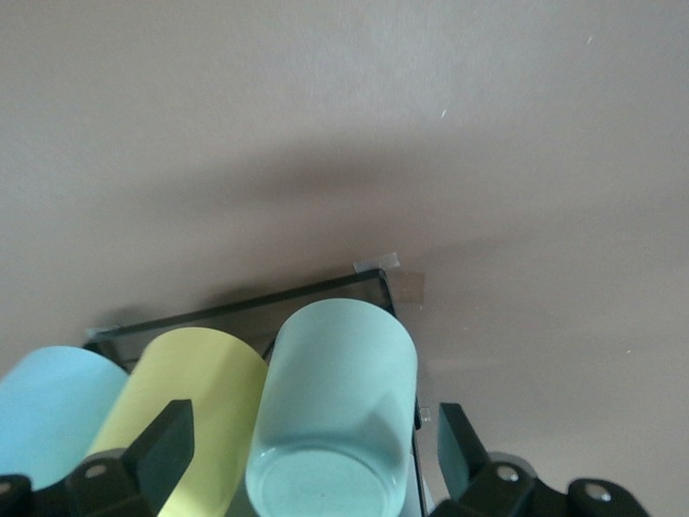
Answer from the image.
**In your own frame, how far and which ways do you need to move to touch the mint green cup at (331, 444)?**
right: 0.5 cm; down: 0.3 cm; back: 1.8 cm

